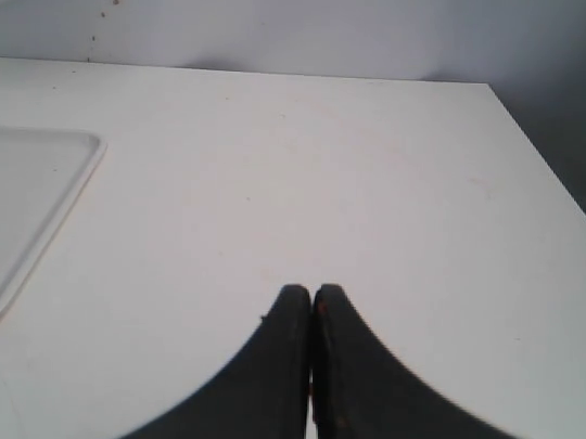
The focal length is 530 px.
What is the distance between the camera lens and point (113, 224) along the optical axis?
42.0cm

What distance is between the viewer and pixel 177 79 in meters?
0.650

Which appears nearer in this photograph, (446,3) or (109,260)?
(109,260)

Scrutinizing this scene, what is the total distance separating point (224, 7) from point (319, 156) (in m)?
0.249

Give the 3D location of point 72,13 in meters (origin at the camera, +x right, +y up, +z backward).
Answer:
(-0.266, 0.249, -0.648)

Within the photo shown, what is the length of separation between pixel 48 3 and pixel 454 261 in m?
0.559

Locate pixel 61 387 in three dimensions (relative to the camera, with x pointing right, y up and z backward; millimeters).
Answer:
(-128, -93, -304)

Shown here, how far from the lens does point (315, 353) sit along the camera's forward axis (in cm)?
10.4

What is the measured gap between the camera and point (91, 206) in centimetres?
43.8

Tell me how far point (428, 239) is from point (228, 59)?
1.258ft

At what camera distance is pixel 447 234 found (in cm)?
42.9

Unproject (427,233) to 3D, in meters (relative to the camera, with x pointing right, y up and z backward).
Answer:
(0.108, -0.011, -0.429)

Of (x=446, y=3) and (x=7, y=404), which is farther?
(x=446, y=3)

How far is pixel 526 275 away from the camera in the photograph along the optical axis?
0.394 meters

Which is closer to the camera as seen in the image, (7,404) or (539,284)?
(7,404)

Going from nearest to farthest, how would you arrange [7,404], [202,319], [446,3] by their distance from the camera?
1. [7,404]
2. [202,319]
3. [446,3]

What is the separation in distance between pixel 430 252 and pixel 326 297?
31.6 centimetres

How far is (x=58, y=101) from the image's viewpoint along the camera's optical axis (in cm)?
58.3

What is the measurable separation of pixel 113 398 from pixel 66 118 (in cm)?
35.0

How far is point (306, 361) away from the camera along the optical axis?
95 mm

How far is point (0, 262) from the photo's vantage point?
1.247ft

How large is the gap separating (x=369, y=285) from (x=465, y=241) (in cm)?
9.9

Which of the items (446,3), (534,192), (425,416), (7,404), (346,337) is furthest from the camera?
(446,3)
